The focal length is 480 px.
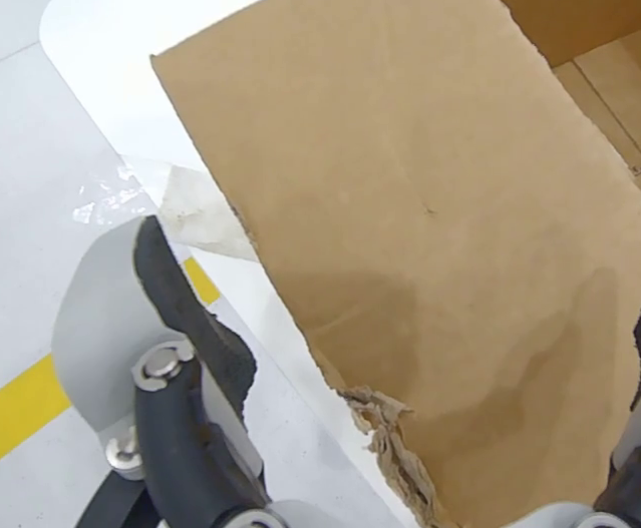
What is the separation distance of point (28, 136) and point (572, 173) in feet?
3.733

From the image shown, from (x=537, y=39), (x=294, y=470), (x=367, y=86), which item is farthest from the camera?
(x=294, y=470)

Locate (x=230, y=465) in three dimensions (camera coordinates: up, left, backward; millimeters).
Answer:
(-31, 14, -79)

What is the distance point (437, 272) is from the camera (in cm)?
14.5

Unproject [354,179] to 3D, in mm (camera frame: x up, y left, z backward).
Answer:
(27, -11, -154)

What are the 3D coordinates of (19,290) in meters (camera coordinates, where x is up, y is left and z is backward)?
(-0.044, 0.529, -0.962)

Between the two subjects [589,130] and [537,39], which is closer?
[589,130]

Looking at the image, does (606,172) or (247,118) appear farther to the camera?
(247,118)

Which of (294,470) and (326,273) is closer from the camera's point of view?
(326,273)

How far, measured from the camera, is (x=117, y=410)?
0.092 meters

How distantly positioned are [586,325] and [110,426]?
12.2 cm

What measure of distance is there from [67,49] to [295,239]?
0.906 ft

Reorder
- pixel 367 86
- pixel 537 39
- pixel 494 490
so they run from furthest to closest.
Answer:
pixel 537 39 > pixel 367 86 > pixel 494 490

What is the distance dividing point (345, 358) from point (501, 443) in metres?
0.051

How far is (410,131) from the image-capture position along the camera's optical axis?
0.154 metres

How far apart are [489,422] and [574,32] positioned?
30.0 cm

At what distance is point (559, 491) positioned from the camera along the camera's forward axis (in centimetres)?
12.8

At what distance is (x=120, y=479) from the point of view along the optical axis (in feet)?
0.301

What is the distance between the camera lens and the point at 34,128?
1.052 metres

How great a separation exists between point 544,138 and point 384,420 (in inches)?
4.05

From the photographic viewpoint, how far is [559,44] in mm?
308

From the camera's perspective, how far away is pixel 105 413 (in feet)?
0.303

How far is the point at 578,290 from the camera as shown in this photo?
0.446 feet
